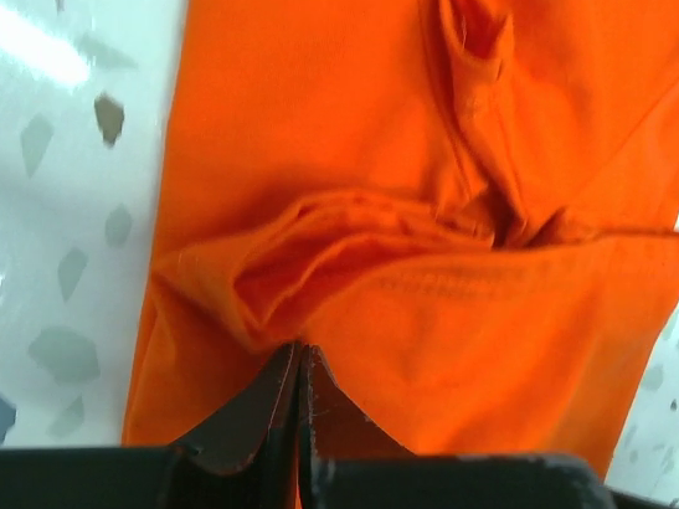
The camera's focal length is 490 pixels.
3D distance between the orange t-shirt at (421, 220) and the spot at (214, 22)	8.2 cm
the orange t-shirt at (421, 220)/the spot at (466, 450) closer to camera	The orange t-shirt at (421, 220)
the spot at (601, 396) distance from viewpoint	22.2 cm
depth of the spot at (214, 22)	12.9 cm
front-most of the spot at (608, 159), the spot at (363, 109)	The spot at (363, 109)
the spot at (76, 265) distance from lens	13.2 cm
